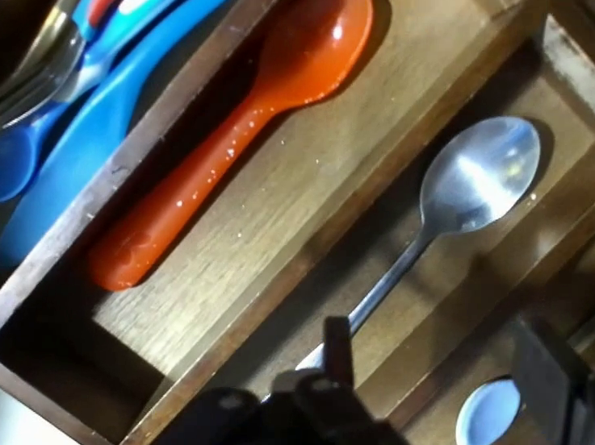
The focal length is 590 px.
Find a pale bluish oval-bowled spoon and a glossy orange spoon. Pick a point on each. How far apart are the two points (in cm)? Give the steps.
Pale bluish oval-bowled spoon: pixel (489, 414), depth ~ 28.2 cm
Glossy orange spoon: pixel (309, 60), depth ~ 23.4 cm
Gap across the image ~ 17.3 cm
Depth gap = 28.2 - 23.4 = 4.8 cm
Total distance = sqrt(gap across the image**2 + depth gap**2) = sqrt(17.3**2 + 4.8**2) = 18.0 cm
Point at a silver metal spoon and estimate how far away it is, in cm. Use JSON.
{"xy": [479, 174], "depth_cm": 25.3}
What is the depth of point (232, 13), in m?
0.204
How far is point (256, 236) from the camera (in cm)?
26.0
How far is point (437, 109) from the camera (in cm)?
21.0
